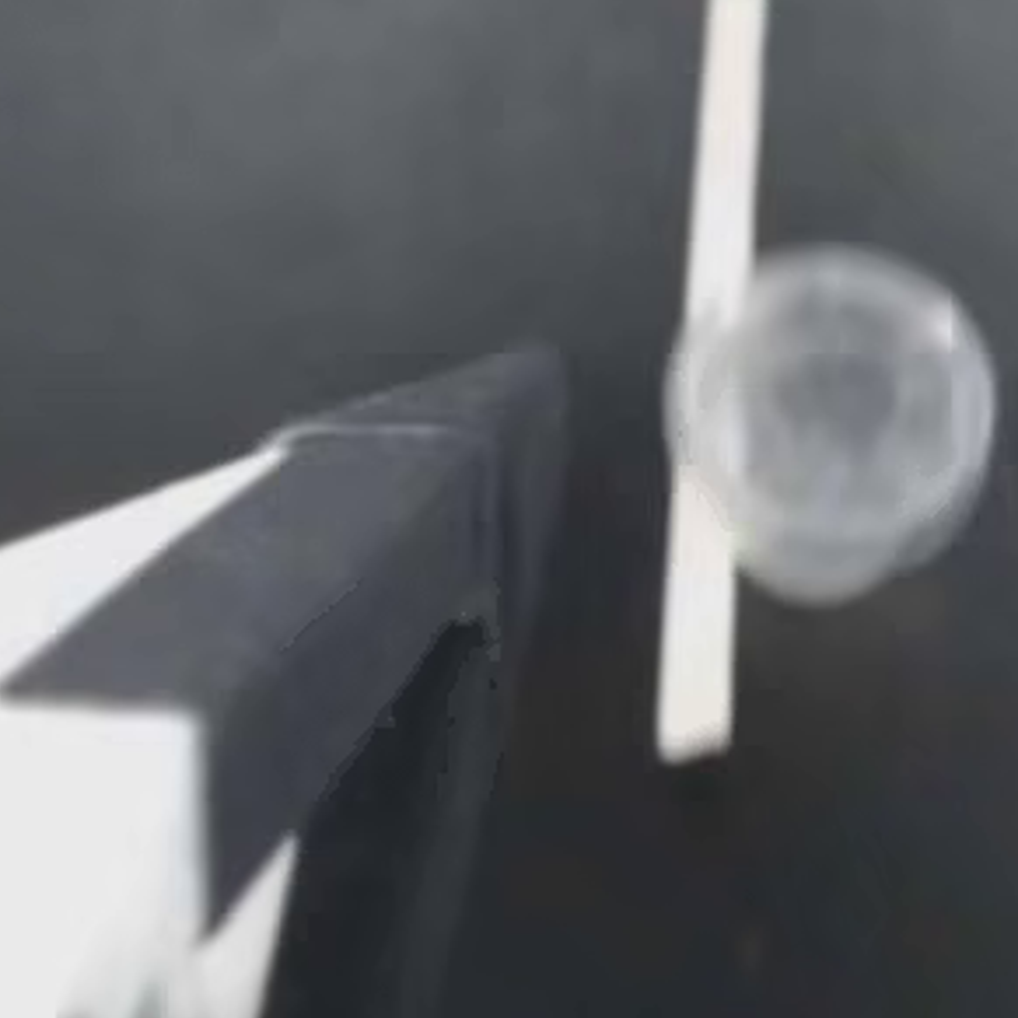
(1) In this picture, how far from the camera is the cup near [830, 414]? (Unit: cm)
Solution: I'd estimate 31.3 centimetres.
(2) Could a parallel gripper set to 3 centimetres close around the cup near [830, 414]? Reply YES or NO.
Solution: NO.
